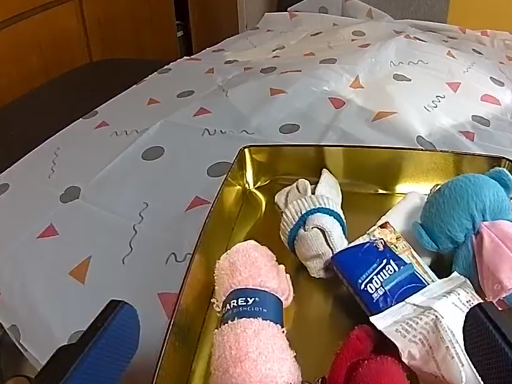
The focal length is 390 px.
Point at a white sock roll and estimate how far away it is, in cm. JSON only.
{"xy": [310, 221], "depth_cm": 28.4}
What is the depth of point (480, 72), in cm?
62.8
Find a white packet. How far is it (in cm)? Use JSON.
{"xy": [431, 335], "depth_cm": 21.1}
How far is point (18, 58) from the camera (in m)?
0.728
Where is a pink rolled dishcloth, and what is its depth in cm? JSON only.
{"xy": [250, 335], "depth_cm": 22.3}
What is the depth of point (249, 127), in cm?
51.0
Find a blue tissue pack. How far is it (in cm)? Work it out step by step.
Location: (380, 278)
Edge pixels: (351, 291), (401, 255)
Size in the image = sqrt((401 - 351)**2 + (291 - 255)**2) = 62 px
Actual size ~ 4.3 cm
Distance = focal length * actual size / size in the image = 390 * 4.3 / 62 = 27.0 cm
